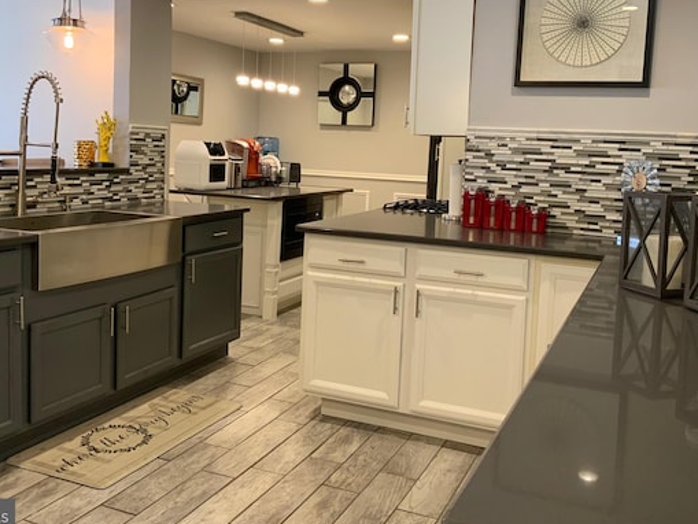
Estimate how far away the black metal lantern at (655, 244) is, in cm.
173.3
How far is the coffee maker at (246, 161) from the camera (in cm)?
553.7
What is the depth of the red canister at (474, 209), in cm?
323.8
